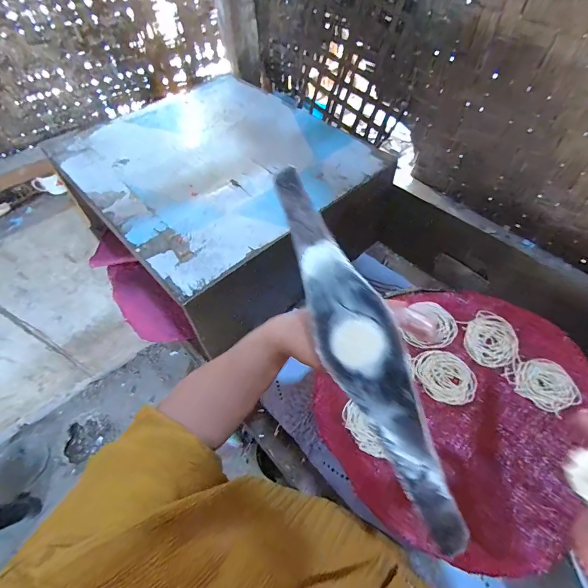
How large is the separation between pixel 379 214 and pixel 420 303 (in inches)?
13.13

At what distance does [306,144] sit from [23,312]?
100.9cm

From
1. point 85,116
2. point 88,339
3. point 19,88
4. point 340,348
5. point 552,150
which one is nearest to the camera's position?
point 340,348

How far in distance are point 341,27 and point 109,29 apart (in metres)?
0.619

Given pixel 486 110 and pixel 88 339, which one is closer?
pixel 486 110

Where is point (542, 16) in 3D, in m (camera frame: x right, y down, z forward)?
(0.393, -0.439, 0.535)

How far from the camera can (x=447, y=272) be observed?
0.803 meters

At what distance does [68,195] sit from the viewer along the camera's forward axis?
0.981 meters

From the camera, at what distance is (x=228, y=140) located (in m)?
0.777

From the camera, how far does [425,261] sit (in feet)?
2.717

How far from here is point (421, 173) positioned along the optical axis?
89.5 cm

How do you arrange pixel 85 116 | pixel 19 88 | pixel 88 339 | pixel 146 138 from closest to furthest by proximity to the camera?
pixel 146 138, pixel 19 88, pixel 85 116, pixel 88 339

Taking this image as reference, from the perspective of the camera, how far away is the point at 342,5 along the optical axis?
0.801 m

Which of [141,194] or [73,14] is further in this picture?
[73,14]

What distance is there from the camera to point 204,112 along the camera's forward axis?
0.854 meters

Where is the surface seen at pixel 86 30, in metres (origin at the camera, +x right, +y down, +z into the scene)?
(-0.541, -0.685, 0.879)

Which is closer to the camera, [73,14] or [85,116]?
[73,14]

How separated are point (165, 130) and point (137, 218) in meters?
0.325

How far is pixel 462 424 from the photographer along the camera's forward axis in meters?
0.425

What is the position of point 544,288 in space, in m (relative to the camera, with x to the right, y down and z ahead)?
(0.526, -0.011, 0.707)

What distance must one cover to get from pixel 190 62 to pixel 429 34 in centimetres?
74.9

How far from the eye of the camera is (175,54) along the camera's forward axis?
103.0cm

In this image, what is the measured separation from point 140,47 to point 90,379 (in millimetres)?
1248
